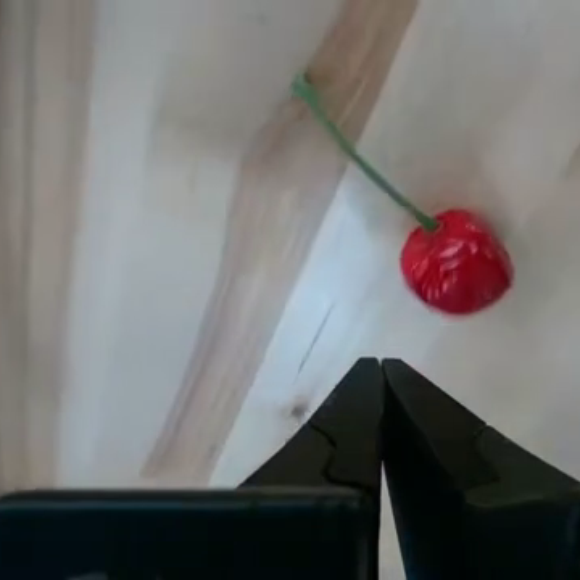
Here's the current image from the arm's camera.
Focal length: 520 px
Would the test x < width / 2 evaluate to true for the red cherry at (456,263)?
No.
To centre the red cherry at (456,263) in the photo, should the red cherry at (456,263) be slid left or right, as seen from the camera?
Left.
